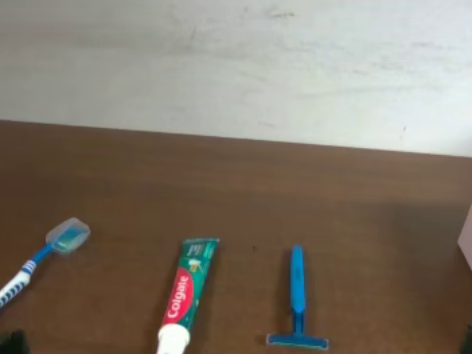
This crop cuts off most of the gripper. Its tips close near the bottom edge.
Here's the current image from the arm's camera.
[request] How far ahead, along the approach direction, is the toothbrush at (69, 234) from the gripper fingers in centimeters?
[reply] 26.5
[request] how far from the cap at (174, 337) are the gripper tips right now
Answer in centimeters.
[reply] 20.5
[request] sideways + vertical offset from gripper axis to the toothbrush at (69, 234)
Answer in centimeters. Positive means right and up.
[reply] -16.1, -13.1
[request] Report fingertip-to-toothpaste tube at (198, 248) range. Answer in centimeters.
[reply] 28.8
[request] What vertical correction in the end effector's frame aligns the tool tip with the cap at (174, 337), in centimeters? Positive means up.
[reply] -13.6
